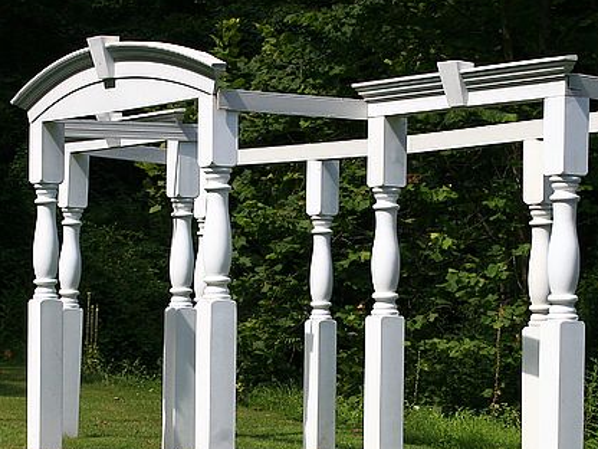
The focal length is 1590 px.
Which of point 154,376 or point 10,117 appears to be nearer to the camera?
point 154,376

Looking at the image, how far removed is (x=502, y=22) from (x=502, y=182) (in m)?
2.23

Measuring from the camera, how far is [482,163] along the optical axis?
1975cm

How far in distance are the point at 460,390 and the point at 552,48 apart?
14.7ft

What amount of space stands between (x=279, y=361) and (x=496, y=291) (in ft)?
10.7

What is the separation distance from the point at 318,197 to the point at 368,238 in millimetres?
6585

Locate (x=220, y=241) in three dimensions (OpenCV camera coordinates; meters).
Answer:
(-0.56, 0.12, 11.38)

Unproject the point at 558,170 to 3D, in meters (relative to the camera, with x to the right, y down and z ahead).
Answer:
(1.61, -0.33, 9.93)

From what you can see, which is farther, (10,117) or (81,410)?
(10,117)

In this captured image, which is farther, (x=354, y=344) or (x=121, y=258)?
(x=121, y=258)

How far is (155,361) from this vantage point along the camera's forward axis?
25.6 meters

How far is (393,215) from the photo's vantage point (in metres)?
11.8

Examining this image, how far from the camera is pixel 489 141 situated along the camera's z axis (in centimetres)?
1251

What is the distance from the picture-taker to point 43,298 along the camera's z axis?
1311cm

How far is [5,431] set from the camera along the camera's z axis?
14.8m

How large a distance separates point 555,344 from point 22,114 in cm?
2164

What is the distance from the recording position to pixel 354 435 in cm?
1580

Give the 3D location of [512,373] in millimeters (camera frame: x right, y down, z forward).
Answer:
(2595, 1807, 19246)

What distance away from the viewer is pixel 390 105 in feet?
38.2

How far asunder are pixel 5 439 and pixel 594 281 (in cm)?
965

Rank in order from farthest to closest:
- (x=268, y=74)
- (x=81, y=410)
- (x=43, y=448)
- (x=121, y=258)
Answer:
(x=121, y=258)
(x=268, y=74)
(x=81, y=410)
(x=43, y=448)

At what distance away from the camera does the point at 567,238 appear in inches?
393

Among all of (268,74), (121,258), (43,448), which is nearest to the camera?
(43,448)
